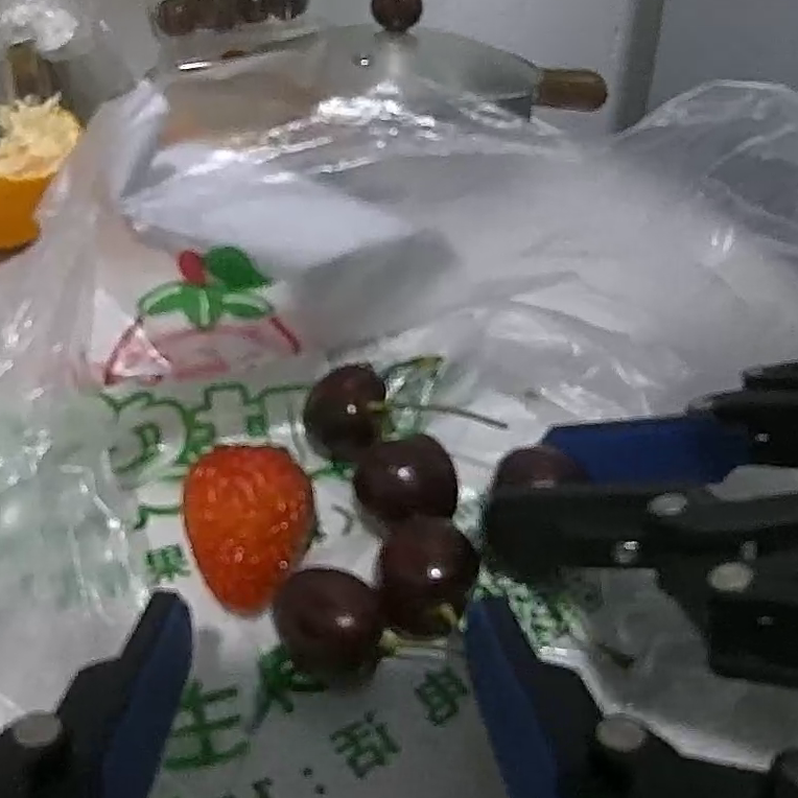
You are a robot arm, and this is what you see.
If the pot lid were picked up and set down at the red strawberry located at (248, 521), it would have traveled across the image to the left.
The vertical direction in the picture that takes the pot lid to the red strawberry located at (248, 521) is down.
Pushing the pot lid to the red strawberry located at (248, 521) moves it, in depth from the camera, closer
